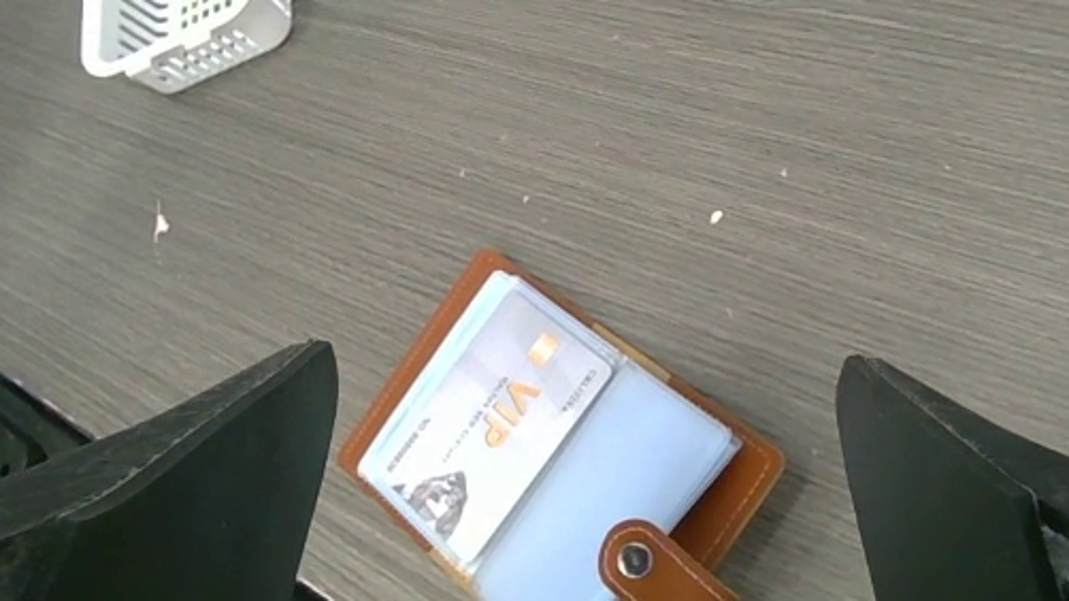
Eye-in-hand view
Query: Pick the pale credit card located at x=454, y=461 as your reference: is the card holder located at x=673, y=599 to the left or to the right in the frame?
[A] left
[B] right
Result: B
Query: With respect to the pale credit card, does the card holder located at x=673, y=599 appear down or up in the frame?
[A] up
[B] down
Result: B
